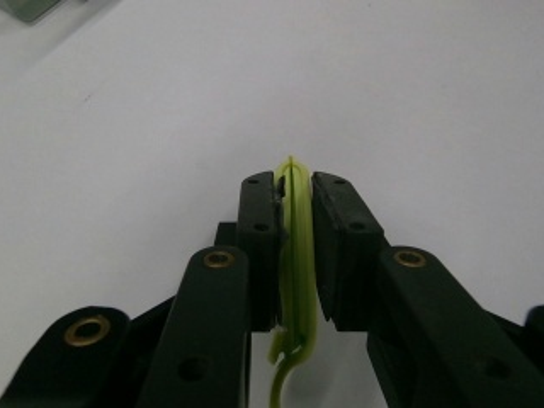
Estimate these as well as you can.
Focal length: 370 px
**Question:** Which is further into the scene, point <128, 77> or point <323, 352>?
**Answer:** point <128, 77>

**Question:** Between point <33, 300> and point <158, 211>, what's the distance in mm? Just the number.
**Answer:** 48

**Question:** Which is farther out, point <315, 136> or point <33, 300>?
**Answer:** point <315, 136>

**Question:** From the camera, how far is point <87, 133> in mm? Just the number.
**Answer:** 143

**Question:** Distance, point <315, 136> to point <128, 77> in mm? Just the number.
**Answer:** 83

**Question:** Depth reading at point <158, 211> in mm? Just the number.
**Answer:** 128

